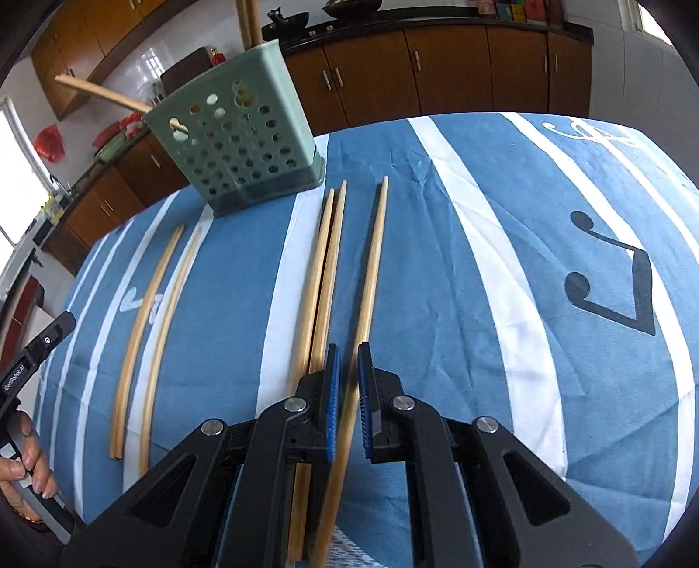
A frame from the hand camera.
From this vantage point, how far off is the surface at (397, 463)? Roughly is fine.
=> About 10 centimetres
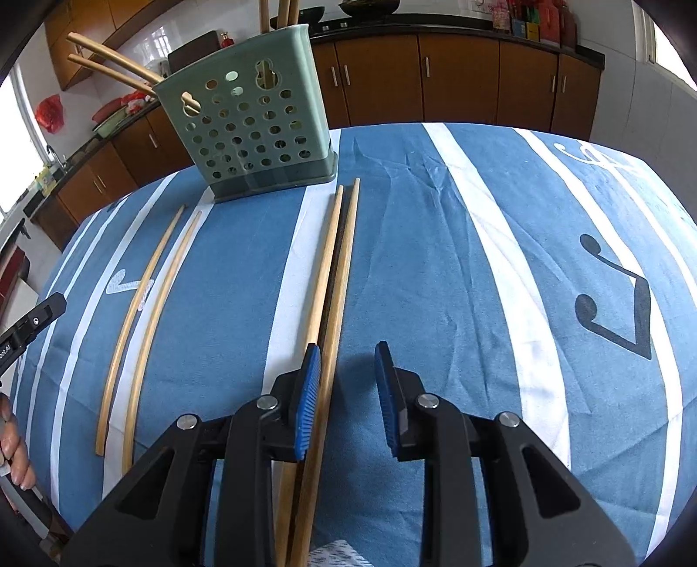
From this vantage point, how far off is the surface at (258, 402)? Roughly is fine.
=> About 8 centimetres
